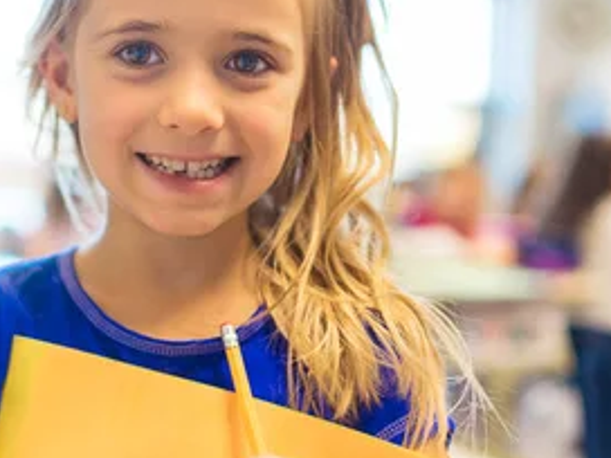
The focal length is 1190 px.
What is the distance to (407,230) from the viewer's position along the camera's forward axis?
5.54 meters

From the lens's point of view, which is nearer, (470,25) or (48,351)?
(48,351)

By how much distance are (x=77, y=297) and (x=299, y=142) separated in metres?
0.22

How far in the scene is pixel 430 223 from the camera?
578 centimetres

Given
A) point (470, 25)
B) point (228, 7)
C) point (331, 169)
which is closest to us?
point (228, 7)

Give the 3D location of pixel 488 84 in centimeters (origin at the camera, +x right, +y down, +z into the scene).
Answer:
(133, -105, 870)

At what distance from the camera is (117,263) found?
0.90 m

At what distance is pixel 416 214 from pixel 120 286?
5.04 meters

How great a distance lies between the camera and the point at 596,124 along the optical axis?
8102 mm

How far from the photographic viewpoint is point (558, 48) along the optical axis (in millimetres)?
8744

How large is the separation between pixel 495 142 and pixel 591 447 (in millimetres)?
6665

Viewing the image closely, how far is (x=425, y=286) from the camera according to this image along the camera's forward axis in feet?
12.5

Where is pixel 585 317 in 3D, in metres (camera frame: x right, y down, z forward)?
(0.97, 0.31, 4.15)

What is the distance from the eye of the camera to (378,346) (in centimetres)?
88

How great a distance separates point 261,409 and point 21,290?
8.2 inches

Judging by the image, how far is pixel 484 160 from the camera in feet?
28.6

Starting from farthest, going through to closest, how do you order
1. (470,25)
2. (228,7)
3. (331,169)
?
(470,25), (331,169), (228,7)

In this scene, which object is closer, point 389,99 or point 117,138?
point 117,138

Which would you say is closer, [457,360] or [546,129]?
[457,360]

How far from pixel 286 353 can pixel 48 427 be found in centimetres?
18

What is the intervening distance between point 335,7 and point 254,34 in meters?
0.13

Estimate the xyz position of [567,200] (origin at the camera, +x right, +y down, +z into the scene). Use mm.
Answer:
(1013, -108, 4642)

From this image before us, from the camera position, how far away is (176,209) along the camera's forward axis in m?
0.83
